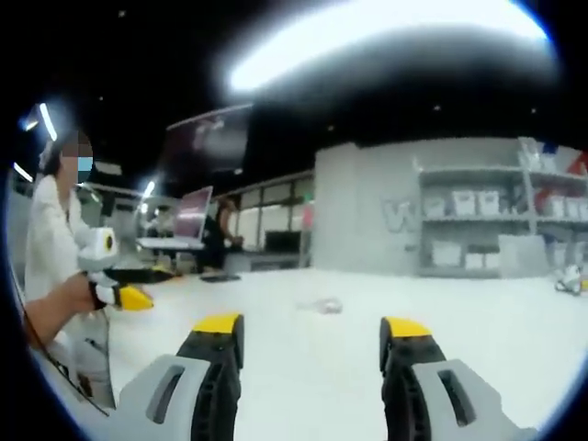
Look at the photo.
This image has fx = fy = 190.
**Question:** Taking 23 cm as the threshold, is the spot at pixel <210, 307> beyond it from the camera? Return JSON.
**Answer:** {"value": true}

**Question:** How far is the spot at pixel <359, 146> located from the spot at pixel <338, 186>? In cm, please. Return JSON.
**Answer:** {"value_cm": 83}

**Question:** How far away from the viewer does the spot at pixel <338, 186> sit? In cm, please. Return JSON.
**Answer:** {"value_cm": 309}

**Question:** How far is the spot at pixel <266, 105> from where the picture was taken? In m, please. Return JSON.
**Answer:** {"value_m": 2.37}

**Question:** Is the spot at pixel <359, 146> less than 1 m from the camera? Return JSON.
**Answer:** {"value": false}

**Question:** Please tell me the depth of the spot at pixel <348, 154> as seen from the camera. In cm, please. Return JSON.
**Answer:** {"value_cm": 307}

